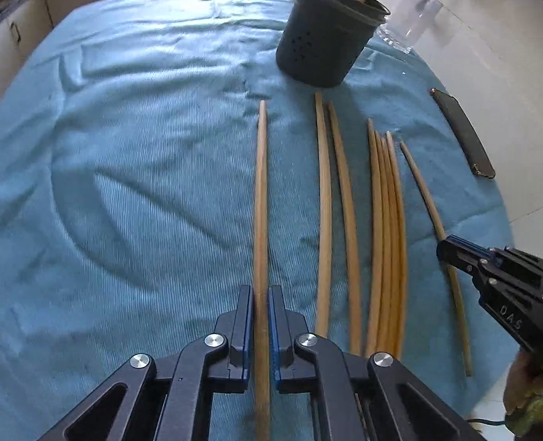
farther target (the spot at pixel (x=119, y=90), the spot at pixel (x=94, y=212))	The spot at pixel (x=119, y=90)
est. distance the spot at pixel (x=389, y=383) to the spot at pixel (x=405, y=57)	50 cm
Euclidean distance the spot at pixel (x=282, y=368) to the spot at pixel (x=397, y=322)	12 cm
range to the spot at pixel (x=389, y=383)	5 cm
